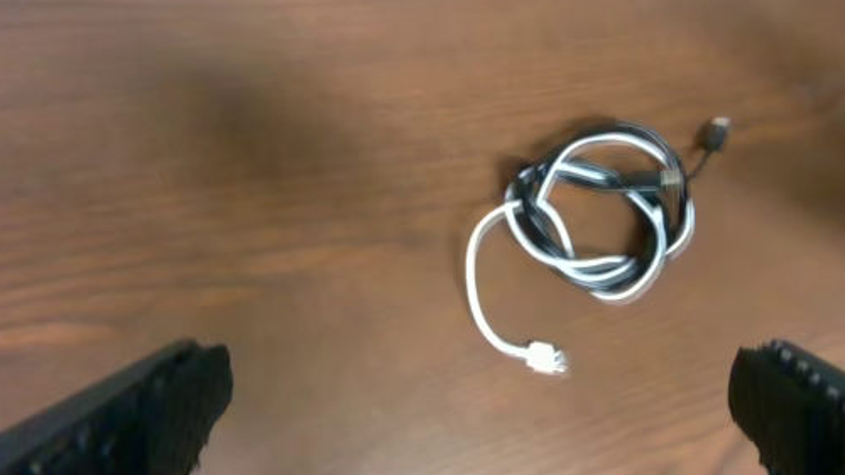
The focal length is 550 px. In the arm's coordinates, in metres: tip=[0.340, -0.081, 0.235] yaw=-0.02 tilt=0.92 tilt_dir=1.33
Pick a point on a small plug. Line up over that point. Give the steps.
Small plug: pixel (545, 357)
Where the gripper would land: (362, 414)
Error right in the image: about 0.110 m
Error up in the image: about 0.035 m
Image right, in the arm's axes = (cos(yaw), sin(yaw)) = (cos(-0.02), sin(-0.02)) = (1.000, -0.020)
Image up, in the arm's axes = (-sin(yaw), cos(yaw)) = (0.020, 1.000)
Move = error right * image right + error up * image up = 0.110 * (1.000, -0.020) + 0.035 * (0.020, 1.000) = (0.111, 0.033) m
New position = tip + move = (0.340, -0.081) + (0.111, 0.033) = (0.451, -0.048) m
Length of the move = sqrt(0.111^2 + 0.033^2) = 0.116 m
Lined up before moving (within 0.02 m)? 0.116 >= 0.02, so no
